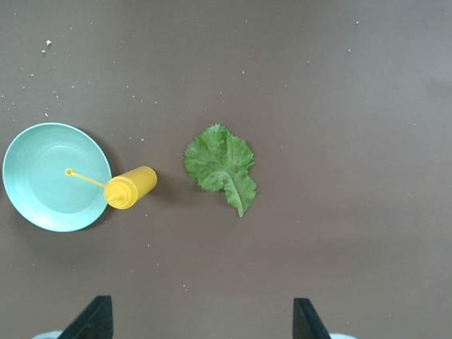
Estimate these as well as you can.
Operator: Suppose the green lettuce leaf near x=219, y=157 was accidentally set down in the yellow squeeze bottle near x=129, y=187's spot. To return it, should it go right or left in this view? Format: JSON
Robot: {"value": "right"}
Operator: If the green lettuce leaf near x=219, y=157 and the yellow squeeze bottle near x=129, y=187 traded places in a tray, with the green lettuce leaf near x=219, y=157 moving to where the yellow squeeze bottle near x=129, y=187 is, which way in the image would the green lettuce leaf near x=219, y=157 move, right or left? Format: JSON
Robot: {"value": "left"}
